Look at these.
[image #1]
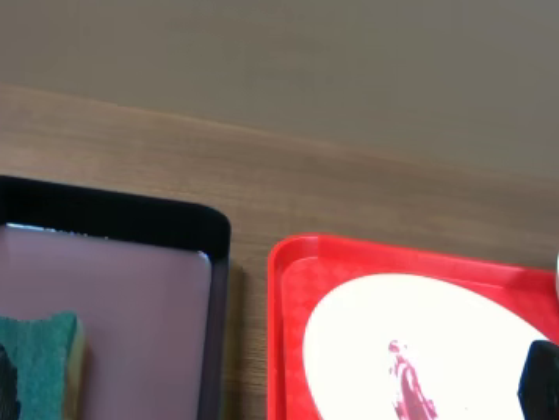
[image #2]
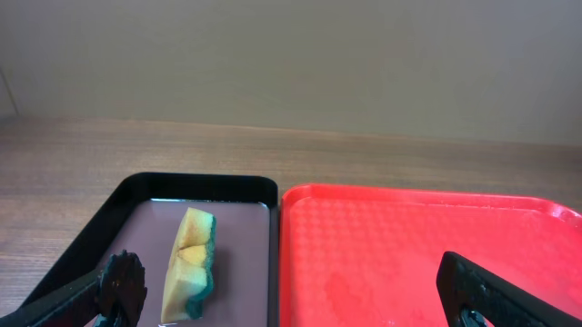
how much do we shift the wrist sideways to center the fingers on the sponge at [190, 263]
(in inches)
Left 3.4 inches
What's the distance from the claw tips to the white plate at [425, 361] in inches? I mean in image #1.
10.6 inches
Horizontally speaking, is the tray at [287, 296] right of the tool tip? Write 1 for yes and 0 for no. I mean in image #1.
1
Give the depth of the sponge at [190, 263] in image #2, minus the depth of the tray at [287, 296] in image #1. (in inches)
-4.5 inches
